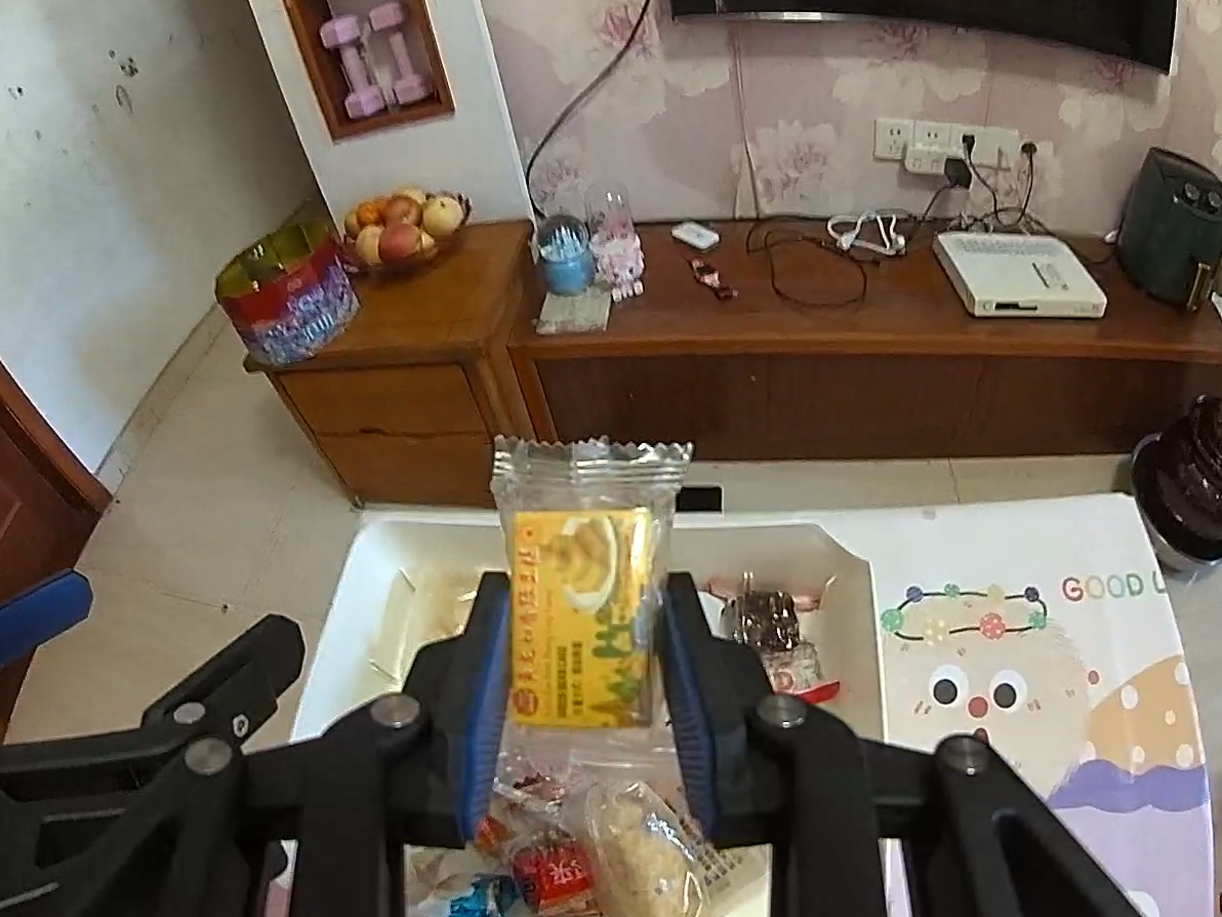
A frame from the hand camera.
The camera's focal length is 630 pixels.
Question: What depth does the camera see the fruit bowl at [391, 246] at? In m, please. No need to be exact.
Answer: 1.03 m

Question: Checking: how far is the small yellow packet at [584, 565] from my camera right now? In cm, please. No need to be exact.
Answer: 11 cm

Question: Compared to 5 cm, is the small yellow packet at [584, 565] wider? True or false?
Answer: False

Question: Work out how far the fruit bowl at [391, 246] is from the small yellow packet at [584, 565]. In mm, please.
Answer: 1043 mm

